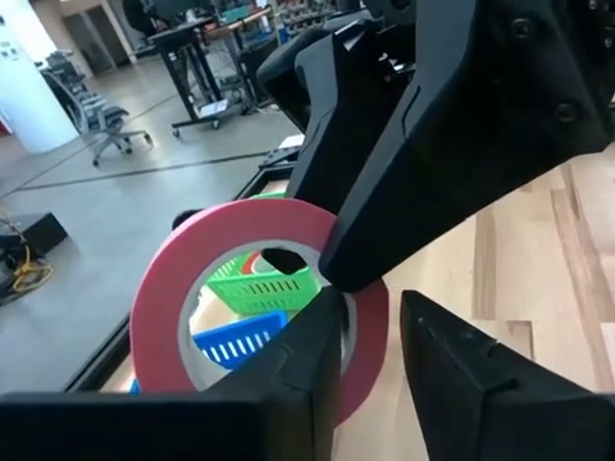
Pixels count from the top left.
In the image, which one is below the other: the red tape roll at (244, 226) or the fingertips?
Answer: the fingertips
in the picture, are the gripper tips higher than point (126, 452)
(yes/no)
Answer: yes
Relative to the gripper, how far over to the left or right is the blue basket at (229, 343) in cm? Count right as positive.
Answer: -8.9
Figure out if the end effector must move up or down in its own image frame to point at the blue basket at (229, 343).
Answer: down
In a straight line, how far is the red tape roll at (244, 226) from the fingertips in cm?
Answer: 4.1
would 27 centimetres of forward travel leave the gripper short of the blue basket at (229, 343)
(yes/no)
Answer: no
